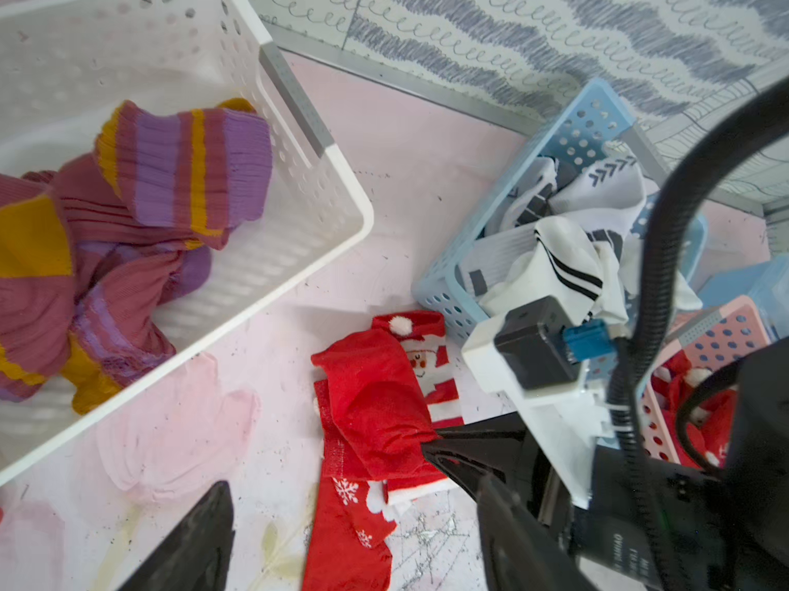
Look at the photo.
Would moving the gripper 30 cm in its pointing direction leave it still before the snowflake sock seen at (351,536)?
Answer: No.
